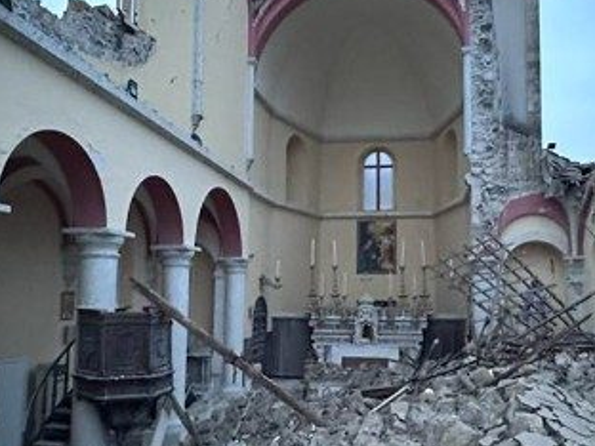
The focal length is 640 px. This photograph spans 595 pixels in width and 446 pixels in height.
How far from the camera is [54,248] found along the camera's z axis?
1046 centimetres

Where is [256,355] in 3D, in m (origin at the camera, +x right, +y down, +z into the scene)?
(-0.95, 3.20, 15.97)

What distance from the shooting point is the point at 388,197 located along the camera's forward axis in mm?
19878

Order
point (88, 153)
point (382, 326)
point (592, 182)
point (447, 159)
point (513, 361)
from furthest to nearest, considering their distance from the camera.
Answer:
point (447, 159)
point (382, 326)
point (592, 182)
point (513, 361)
point (88, 153)

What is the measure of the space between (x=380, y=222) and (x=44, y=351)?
37.6ft

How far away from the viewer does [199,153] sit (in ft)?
35.9

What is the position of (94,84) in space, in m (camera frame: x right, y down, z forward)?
(-2.21, -1.53, 7.18)

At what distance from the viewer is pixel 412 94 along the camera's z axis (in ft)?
64.2

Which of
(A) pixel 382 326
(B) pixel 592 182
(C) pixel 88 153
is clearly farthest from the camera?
(A) pixel 382 326

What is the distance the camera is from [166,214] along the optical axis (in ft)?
32.9

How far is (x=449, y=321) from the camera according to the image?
16.7m

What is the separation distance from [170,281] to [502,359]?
16.6 feet

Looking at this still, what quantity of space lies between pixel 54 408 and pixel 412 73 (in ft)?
46.2

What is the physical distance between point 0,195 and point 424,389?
6551 mm

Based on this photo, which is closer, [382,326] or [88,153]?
[88,153]

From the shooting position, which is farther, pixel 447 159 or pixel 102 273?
pixel 447 159

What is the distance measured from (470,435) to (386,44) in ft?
51.8

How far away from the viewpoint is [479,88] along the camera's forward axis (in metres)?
15.3

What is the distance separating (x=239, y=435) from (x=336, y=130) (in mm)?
12470

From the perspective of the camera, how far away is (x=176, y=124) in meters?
10.4

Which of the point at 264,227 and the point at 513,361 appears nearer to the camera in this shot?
the point at 513,361

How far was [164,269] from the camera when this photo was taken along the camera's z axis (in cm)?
1006

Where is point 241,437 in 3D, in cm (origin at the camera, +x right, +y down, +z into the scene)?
(-75, 296, 918)
